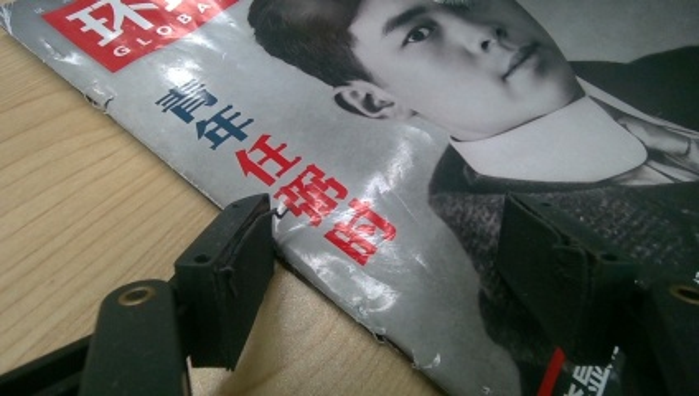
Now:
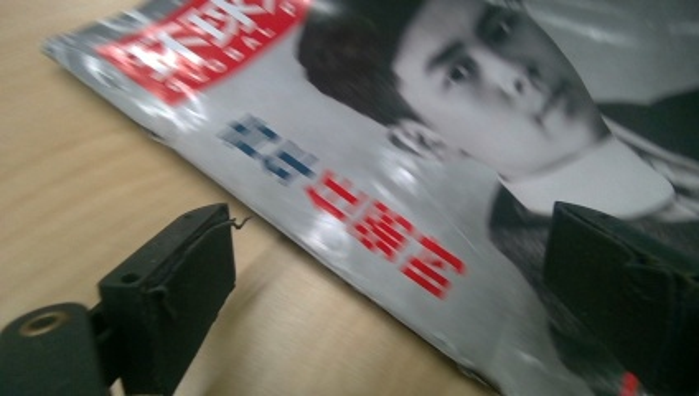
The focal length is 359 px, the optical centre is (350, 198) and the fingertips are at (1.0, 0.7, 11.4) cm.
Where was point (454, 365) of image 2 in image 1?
[370, 332]
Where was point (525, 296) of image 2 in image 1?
[456, 262]
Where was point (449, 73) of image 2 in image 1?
[409, 34]
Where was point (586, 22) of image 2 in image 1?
out of view
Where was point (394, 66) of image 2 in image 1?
[351, 27]
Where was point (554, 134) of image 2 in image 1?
[520, 93]
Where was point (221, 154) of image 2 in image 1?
[156, 119]
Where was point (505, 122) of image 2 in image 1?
[465, 81]
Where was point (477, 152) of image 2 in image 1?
[430, 113]
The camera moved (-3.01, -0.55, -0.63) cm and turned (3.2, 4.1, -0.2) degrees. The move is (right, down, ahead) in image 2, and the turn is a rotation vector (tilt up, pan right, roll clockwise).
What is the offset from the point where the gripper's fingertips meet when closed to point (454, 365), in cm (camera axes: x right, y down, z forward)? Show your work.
Match in image 1: (370, 332)
Lens distortion: small
Corrected for the turn = (370, 332) rotated by (-3.2, -4.1, 0.2) degrees = (344, 355)
Shift in x = 344 − 454 = -110 px
Pixels from centre = 344 − 350 = -6 px
Depth = (focal length × move right − pixels from centre × move ahead) ÷ shift = (359 × (-3.01) − (-6) × (-0.63)) ÷ (-110) = (-1080.59 − 3.78) ÷ (-110) = -1084.37 ÷ (-110) = 9.9 cm
Right of the camera = (x − centre x) × depth ÷ focal length = (454 − 350) × 9.9 ÷ 359 = 2.9 cm
Down from the camera = (y − centre y) × depth ÷ focal length = (365 − 198) × 9.9 ÷ 359 = 4.6 cm
Offset = (right, down, depth) − fingertips = (2.9, 4.6, 9.9) − (1.0, 0.7, 11.4) = (1.9, 3.9, -1.5) cm
Between the fingers? no
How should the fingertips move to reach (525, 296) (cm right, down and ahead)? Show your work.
Match in image 1: (456, 262)
Lens distortion: small
Corrected for the turn = (456, 262) rotated by (-3.2, -4.1, 0.2) degrees = (429, 282)
Shift in x = 429 − 525 = -96 px
Pixels from centre = 429 − 350 = 79 px
Depth = (focal length × move right − pixels from centre × move ahead) ÷ shift = (359 × (-3.01) − 79 × (-0.63)) ÷ (-96) = (-1080.59 − (-49.77)) ÷ (-96) = -1030.82 ÷ (-96) = 10.7 cm
Right of the camera = (x − centre x) × depth ÷ focal length = (525 − 350) × 10.7 ÷ 359 = 5.2 cm
Down from the camera = (y − centre y) × depth ÷ focal length = (296 − 198) × 10.7 ÷ 359 = 2.9 cm
Offset = (right, down, depth) − fingertips = (5.2, 2.9, 10.7) − (1.0, 0.7, 11.4) = (4.2, 2.2, -0.7) cm
Between the fingers? no
